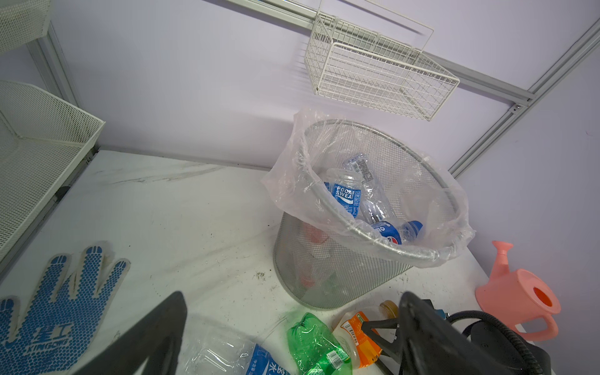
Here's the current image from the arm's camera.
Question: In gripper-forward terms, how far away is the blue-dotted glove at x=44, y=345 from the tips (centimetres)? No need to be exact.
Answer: Around 11 cm forward.

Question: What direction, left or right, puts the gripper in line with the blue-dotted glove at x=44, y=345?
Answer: Left!

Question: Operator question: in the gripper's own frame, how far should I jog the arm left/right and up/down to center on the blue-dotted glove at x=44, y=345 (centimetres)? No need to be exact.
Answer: You'd move 35 cm left and 24 cm down.

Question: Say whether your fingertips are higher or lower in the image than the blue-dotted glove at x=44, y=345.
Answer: In the image, the fingertips appear higher than the blue-dotted glove at x=44, y=345.

